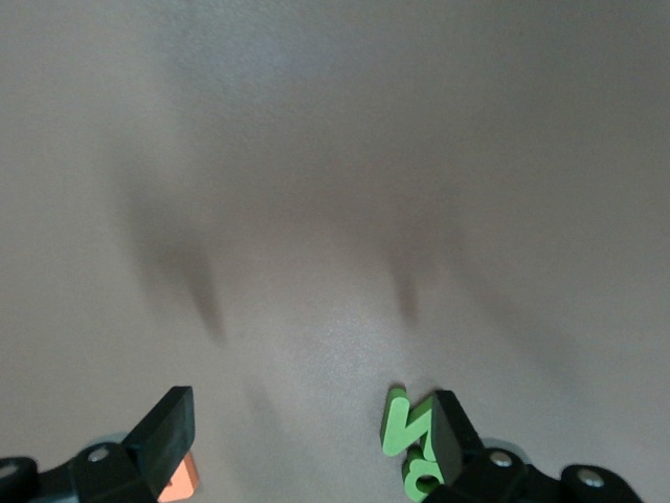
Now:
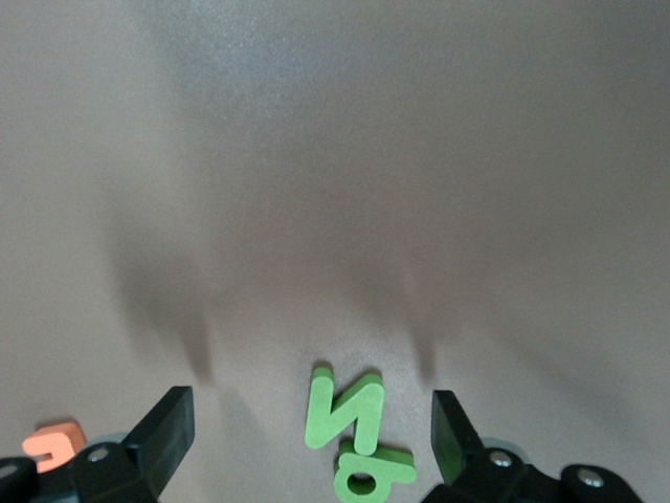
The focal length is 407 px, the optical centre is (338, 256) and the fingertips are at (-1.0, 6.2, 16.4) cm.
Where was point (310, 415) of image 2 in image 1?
[388, 430]
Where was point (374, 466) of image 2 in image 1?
[436, 469]
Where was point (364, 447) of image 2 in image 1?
[431, 455]
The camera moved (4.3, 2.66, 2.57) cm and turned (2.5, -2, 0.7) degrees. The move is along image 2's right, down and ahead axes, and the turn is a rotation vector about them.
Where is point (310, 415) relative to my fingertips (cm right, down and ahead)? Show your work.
In image 1: (388, 430)
Lens distortion: small
Corrected for the turn = (388, 430) rotated by (-2.5, 2, -0.7) degrees = (406, 452)
Disparity in x = 406 - 310 = 96 px
Pixels from centre = 406 - 338 = 68 px
Depth = (focal length * move right - pixels from centre * move ahead) / disparity = (407 * 4.3 - 68 * 2.57) / 96 = (1750.1 - 174.76) / 96 = 1575.34 / 96 = 16.4 cm
Right of the camera = (x - centre x) * depth / focal length = (310 - 338) * 16.4 / 407 = -1.1 cm
Down from the camera = (y - centre y) * depth / focal length = (415 - 256) * 16.4 / 407 = 6.4 cm
From the fingertips = (right, down, depth) - fingertips = (-1.1, 6.4, 16.4) - (-1.0, 6.2, 16.4) = (-0.1, 0.2, 0.0) cm
Between the fingers? yes
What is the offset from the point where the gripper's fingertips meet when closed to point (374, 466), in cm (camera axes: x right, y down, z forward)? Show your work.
In image 1: (436, 469)
Lens distortion: small
Corrected for the turn = (436, 469) rotated by (-2.5, 2, -0.7) degrees = (457, 493)
Disparity in x = 457 - 374 = 83 px
Pixels from centre = 457 - 338 = 119 px
Depth = (focal length * move right - pixels from centre * move ahead) / disparity = (407 * 4.3 - 119 * 2.57) / 83 = (1750.1 - 305.83) / 83 = 1444.27 / 83 = 17.4 cm
Right of the camera = (x - centre x) * depth / focal length = (374 - 338) * 17.4 / 407 = 1.5 cm
Down from the camera = (y - centre y) * depth / focal length = (466 - 256) * 17.4 / 407 = 9.0 cm
From the fingertips = (right, down, depth) - fingertips = (1.5, 9.0, 17.4) - (-1.0, 6.2, 16.4) = (2.5, 2.8, 1.0) cm
Between the fingers? no
